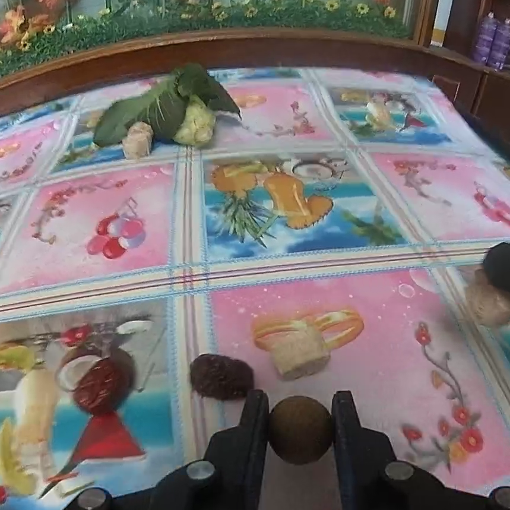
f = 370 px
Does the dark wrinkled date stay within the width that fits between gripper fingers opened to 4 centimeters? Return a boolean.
True
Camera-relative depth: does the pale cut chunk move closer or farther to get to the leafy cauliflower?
farther
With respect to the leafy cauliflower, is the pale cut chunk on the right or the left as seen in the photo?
right
